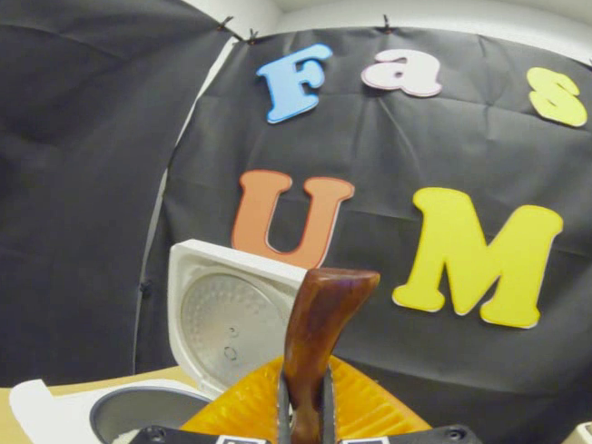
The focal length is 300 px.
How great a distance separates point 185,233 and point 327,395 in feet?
2.29

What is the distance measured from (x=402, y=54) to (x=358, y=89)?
0.19 meters

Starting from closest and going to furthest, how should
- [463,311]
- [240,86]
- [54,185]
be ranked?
[463,311]
[54,185]
[240,86]

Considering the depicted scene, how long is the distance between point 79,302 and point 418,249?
2.754ft

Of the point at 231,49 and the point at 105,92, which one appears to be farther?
the point at 231,49

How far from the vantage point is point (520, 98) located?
0.54m

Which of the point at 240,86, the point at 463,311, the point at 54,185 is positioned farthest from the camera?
the point at 240,86

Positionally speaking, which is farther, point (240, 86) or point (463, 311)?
point (240, 86)

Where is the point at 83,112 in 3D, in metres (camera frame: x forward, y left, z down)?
(0.657, 0.645, -0.400)

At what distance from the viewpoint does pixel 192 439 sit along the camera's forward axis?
57 millimetres

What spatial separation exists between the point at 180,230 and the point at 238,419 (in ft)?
2.33

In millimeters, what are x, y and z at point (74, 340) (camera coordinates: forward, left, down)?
(567, 621, 355)

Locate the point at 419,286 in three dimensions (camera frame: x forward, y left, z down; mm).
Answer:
(533, -249, 143)

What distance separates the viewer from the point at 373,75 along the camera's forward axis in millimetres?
657

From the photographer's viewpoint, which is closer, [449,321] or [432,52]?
[449,321]

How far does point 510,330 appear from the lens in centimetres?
43.4

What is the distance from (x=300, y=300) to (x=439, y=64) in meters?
0.82

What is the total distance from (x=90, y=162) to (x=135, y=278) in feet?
1.27

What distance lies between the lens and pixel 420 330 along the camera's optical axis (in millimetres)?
514

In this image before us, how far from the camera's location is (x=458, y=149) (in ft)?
1.85

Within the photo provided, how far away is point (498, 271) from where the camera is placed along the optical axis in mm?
484

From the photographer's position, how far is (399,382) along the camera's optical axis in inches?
19.42

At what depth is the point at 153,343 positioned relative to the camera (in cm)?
65.6
